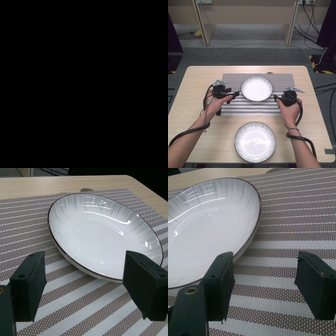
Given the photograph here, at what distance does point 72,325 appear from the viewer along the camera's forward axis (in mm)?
158

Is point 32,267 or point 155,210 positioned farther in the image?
point 155,210

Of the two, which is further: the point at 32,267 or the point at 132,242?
the point at 132,242

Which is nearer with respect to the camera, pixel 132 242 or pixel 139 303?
pixel 139 303

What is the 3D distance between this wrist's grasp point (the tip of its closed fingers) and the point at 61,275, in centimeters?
8.8

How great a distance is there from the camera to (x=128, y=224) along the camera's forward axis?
286 millimetres

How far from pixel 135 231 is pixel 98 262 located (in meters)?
0.10

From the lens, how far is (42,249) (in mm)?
208

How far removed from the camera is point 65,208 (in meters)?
0.25

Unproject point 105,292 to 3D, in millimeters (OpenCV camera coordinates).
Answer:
(27, 52, 197)

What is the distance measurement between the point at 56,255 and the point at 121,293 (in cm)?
10.1

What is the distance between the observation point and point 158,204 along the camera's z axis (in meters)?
0.44

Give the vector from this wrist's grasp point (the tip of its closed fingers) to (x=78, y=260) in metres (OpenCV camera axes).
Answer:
(-0.011, 0.006, 0.099)

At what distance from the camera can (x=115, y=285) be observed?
0.688 feet

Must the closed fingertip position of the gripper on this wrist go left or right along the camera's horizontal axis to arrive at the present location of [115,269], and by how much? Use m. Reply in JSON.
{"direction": "right", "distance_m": 0.044}

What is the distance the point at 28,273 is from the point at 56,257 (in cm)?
13.7

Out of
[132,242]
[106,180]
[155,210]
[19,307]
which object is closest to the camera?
[19,307]

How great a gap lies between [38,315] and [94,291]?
0.244 ft

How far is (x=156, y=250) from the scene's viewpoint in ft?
0.78

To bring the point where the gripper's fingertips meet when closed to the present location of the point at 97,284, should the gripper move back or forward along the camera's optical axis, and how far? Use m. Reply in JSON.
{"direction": "forward", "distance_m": 0.088}

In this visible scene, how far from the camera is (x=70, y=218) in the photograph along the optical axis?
0.26 m

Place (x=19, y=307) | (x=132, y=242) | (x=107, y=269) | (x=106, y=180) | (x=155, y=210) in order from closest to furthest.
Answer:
(x=19, y=307)
(x=107, y=269)
(x=132, y=242)
(x=155, y=210)
(x=106, y=180)

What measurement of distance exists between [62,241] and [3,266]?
0.282 ft

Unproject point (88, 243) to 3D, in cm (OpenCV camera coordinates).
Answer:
(0.7, -1.4, 24.3)

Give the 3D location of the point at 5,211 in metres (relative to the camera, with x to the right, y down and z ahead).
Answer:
(-0.126, -0.065, 0.233)

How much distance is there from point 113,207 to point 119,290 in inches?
6.36

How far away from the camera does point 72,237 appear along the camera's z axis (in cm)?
23.6
